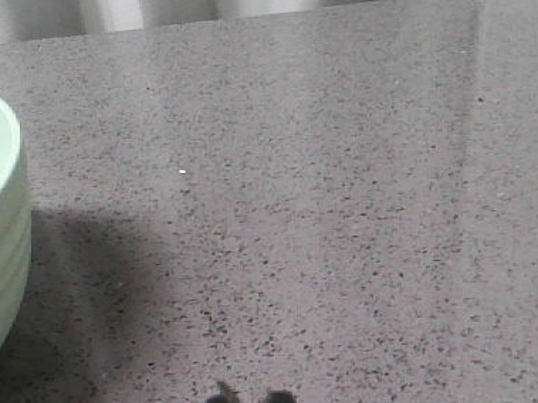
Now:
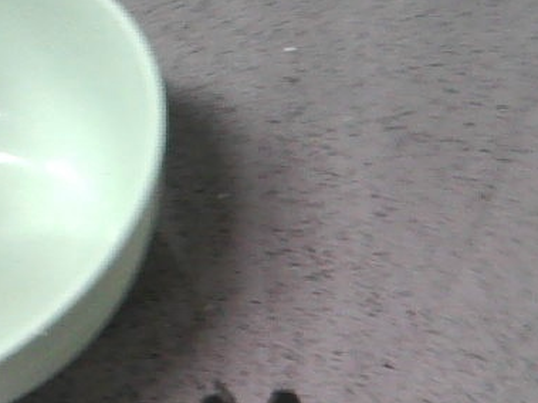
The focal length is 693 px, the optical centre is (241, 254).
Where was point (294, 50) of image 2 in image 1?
[187, 171]
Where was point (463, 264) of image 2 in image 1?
[356, 301]
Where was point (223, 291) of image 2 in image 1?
[118, 360]
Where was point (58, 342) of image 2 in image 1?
out of view
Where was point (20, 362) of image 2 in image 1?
out of view
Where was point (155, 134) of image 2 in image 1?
[7, 163]
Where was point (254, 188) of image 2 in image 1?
[150, 273]
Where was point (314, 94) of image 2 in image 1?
[205, 198]
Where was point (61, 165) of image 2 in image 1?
out of view
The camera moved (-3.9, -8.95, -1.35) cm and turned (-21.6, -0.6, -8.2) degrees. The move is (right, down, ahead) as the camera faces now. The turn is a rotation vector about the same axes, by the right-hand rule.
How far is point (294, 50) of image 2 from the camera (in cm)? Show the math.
In image 1: (187, 171)
Lens distortion: small
With the camera's turn undone = (187, 171) rotated by (21.6, 0.6, 8.2) degrees = (222, -128)
Shift in y = -128 - 50 = -178 px
Pixels from centre = -128 - 254 = -382 px
Depth = (focal length · move down - pixels from centre · move ahead) / shift = (693 · (-8.95) - (-382) · (-1.35)) / (-178) = (-6202.35 - 515.7) / (-178) = -6718.05 / (-178) = 37.7 cm
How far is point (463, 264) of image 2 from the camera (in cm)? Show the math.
In image 1: (356, 301)
Lens distortion: small
With the camera's turn undone = (356, 301) rotated by (21.6, 0.6, 8.2) degrees = (380, 51)
Shift in y = 51 - 264 = -213 px
Pixels from centre = 51 - 254 = -203 px
Depth = (focal length · move down - pixels from centre · move ahead) / shift = (693 · (-8.95) - (-203) · (-1.35)) / (-213) = (-6202.35 - 274.05) / (-213) = -6476.4 / (-213) = 30.4 cm
